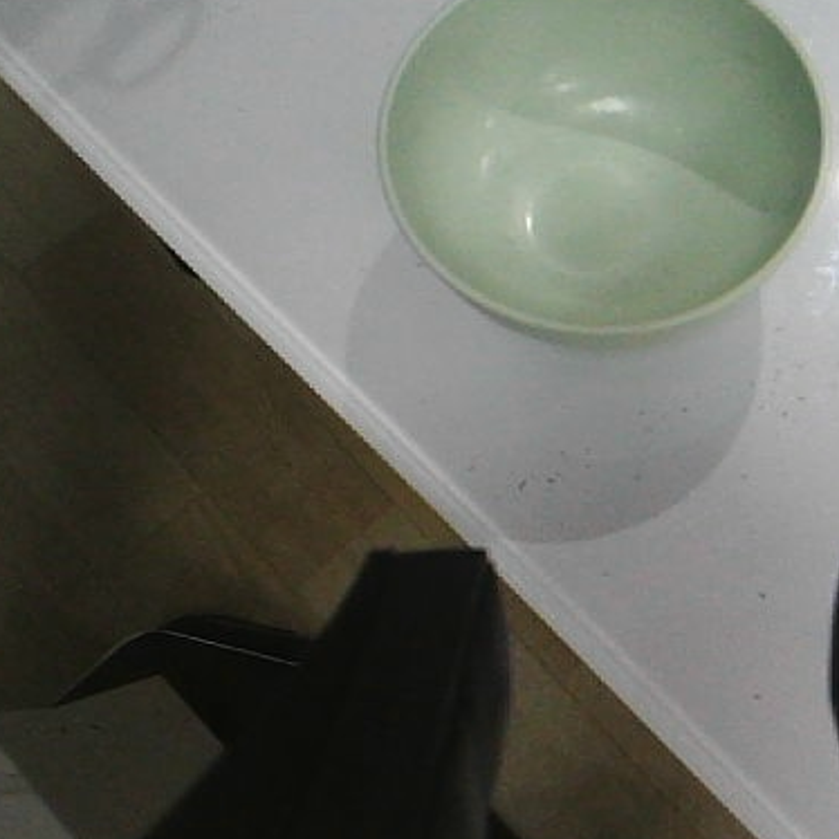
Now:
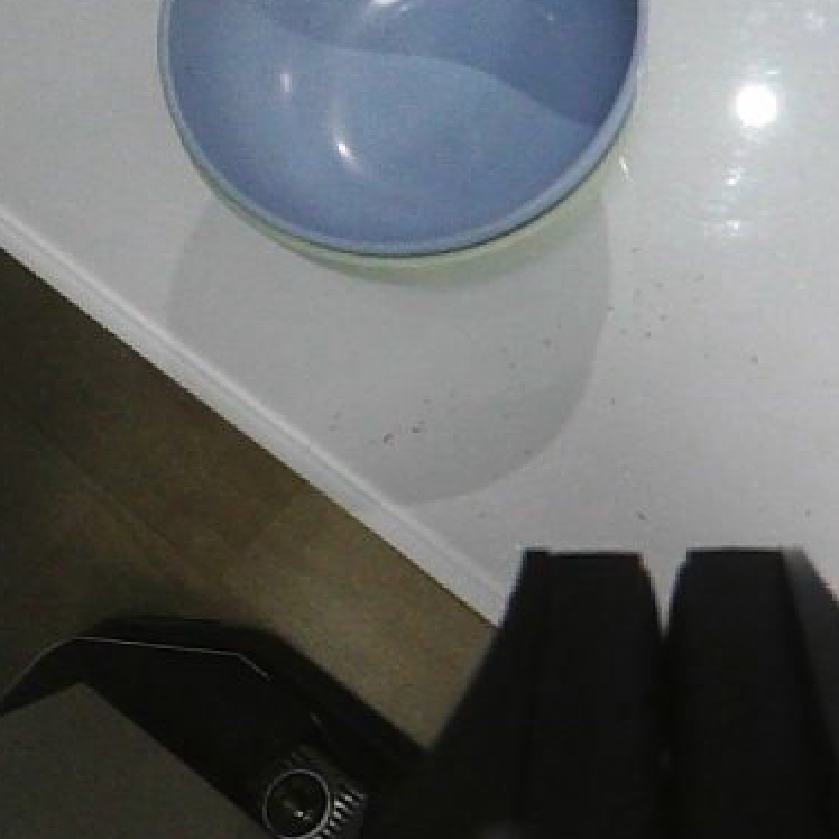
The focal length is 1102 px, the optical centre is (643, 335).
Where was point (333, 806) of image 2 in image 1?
hidden
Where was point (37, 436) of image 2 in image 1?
[145, 430]
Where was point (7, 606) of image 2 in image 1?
[95, 590]
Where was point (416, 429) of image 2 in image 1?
[552, 479]
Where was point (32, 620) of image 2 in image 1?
[116, 607]
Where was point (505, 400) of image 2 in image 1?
[640, 461]
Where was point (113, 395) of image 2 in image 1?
[220, 400]
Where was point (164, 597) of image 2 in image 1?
[243, 601]
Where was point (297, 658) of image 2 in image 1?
hidden
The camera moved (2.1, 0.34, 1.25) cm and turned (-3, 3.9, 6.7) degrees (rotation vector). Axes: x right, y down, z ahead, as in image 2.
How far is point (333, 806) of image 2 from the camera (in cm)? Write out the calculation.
Same point in image 1: hidden, so can't triangulate
Depth ≈ 90.4 cm
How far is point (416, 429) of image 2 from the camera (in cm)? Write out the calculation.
Same point in image 1: (552, 479)
Lens distortion: small
Corrected for the turn = (552, 479) rotated by (3, -3.9, -6.7) degrees = (491, 436)
Parallax in x = 491 - 416 = 75 px
Pixels from centre = 491 - 643 = -152 px
Depth = (focal length × move right - pixels from centre × move ahead) / parallax = (1102 × 2.1 - (-152) × 1.25) / 75 = (2314.2 - (-190)) / 75 = 2504.2 / 75 = 33.4 cm
